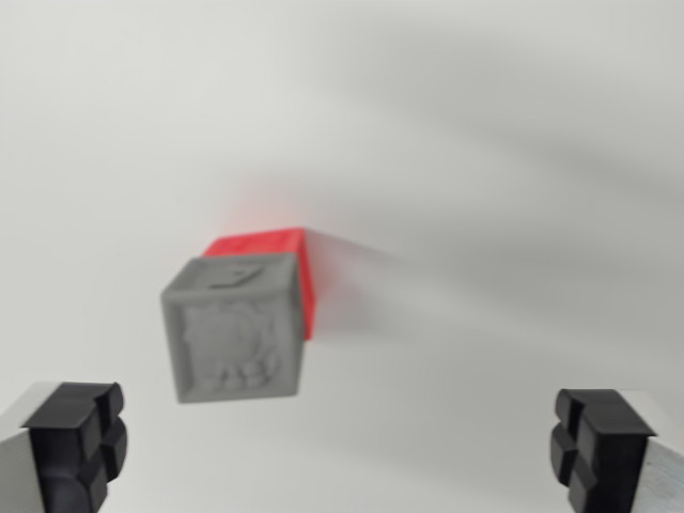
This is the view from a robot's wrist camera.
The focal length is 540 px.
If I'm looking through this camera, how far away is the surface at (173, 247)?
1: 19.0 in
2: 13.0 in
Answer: 2: 13.0 in
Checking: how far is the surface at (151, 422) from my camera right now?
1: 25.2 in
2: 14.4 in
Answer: 2: 14.4 in
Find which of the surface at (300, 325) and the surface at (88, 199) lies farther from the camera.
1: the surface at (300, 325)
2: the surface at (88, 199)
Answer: 2: the surface at (88, 199)
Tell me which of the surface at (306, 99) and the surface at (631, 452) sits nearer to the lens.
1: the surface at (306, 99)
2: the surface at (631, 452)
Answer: 2: the surface at (631, 452)
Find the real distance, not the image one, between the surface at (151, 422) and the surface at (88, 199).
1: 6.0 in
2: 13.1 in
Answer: 1: 6.0 in
